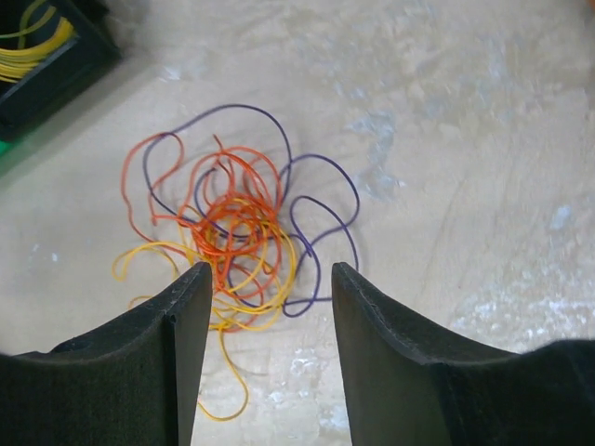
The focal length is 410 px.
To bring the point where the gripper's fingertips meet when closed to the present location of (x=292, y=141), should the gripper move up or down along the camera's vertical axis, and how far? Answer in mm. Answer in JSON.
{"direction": "up", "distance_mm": 74}

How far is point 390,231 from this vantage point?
0.271 meters

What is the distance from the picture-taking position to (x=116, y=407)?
0.059 m

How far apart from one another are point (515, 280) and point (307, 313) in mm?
134

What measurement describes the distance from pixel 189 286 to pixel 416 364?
0.071 m

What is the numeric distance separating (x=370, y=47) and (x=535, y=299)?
0.624ft

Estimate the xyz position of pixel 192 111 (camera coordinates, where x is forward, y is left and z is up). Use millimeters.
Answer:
(300, 79, 84)

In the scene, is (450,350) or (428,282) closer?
(450,350)

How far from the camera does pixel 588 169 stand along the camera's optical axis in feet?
0.802

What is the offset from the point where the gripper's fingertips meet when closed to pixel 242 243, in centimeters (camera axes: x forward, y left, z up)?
(14.0, 3.0, 0.3)

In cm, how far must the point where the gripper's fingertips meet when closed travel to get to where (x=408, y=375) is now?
8.9

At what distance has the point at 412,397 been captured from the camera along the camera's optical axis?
0.210 feet

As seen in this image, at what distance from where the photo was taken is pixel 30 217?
33.7 cm

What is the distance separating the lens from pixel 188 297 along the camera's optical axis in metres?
0.105

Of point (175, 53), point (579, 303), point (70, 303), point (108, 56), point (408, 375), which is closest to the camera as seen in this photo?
point (408, 375)

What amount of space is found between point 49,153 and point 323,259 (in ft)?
0.813

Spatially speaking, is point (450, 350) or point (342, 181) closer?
point (450, 350)

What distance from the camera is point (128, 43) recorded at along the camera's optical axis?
0.311m

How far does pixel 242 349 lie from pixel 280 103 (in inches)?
7.10

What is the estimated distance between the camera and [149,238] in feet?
1.020

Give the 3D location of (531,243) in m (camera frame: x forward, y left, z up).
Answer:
(0.252, -0.142, -0.013)

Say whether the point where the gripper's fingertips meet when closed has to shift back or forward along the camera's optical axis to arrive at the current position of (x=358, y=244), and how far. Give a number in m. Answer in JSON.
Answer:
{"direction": "forward", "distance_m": 0.126}

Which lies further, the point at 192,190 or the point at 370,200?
the point at 192,190

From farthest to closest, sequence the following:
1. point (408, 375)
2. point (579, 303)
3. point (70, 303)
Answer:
point (70, 303), point (579, 303), point (408, 375)

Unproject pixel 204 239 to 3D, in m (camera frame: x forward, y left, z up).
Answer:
(0.286, 0.067, -0.012)

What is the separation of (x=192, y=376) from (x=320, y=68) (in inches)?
8.96

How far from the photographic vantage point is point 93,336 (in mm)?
80
